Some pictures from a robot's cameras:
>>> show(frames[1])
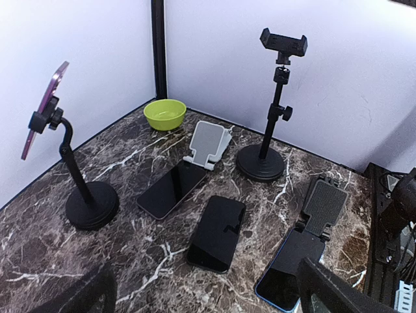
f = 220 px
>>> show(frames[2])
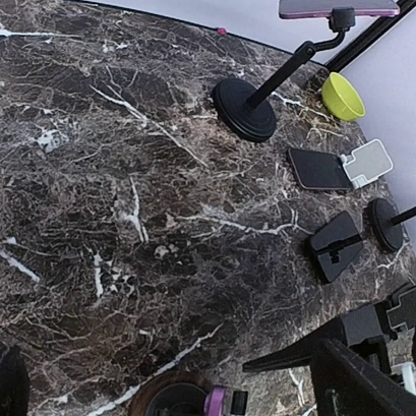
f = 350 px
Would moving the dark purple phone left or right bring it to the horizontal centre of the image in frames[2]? left
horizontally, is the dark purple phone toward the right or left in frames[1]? left
